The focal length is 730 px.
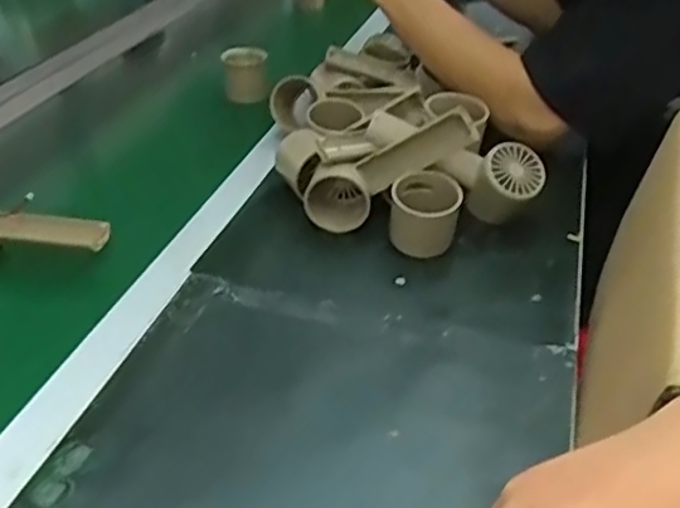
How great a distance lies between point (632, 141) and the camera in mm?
805

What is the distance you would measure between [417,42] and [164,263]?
39.2 cm

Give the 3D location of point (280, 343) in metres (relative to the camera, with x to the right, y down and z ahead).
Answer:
(-0.043, 0.065, 0.525)

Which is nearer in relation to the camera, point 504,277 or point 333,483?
point 333,483

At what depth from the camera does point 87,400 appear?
1.564ft

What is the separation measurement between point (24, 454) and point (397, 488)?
0.227m

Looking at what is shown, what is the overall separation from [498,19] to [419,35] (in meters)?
0.331

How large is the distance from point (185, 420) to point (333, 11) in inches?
32.94

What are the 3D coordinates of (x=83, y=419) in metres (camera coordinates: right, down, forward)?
(-0.163, 0.106, 0.464)

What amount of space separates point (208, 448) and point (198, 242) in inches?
8.88

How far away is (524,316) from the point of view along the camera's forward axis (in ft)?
1.854

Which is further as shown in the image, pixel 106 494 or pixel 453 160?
pixel 453 160

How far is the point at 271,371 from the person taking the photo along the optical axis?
50.1 cm

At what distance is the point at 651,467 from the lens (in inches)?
9.80

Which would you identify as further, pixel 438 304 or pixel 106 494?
pixel 438 304

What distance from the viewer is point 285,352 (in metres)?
0.518

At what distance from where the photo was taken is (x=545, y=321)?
0.557 meters

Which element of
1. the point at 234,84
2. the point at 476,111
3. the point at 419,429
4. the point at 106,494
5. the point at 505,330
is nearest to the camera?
the point at 106,494

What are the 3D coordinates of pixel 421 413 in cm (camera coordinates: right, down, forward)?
(5.3, 10.4, 47.5)

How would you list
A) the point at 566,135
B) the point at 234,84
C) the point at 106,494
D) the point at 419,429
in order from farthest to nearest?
the point at 234,84 > the point at 566,135 > the point at 419,429 > the point at 106,494

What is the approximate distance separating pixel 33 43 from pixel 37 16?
57 millimetres

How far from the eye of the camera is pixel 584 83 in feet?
2.775

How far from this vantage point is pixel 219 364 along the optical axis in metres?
0.503
